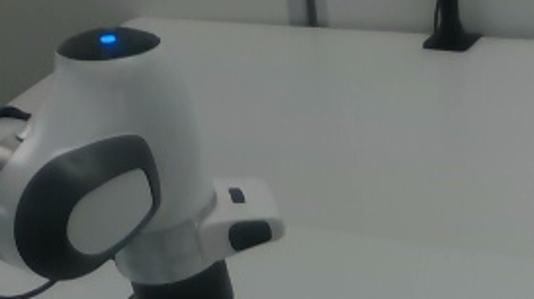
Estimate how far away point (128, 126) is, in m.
0.783
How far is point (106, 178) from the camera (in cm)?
75.8
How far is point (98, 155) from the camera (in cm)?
76.2
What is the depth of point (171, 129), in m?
0.807
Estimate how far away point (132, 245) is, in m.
0.851
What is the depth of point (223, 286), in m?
0.908
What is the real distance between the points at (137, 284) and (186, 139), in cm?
13.1
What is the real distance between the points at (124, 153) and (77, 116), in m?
0.038
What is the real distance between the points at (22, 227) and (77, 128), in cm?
7.4
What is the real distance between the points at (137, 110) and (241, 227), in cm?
12.9
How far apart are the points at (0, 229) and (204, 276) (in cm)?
18.0
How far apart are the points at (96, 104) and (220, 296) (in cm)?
19.8
